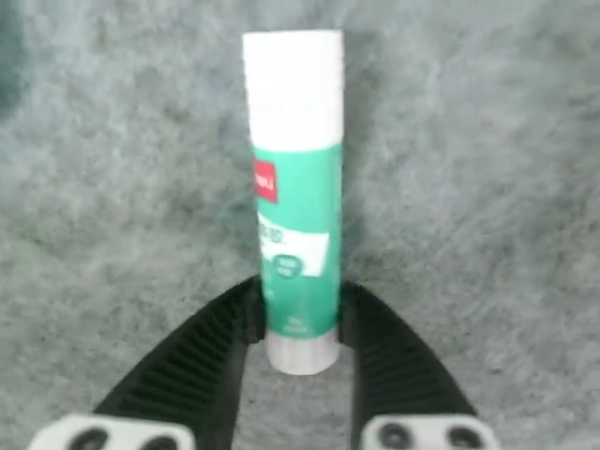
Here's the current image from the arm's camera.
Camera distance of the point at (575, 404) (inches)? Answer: 5.7 in.
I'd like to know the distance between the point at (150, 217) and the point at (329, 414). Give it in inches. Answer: 3.5 in.
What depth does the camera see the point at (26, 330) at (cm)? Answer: 13.2 cm.
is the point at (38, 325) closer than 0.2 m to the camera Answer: Yes.
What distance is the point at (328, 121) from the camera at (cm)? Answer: 8.7 cm.
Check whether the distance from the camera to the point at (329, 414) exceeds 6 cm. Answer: Yes.
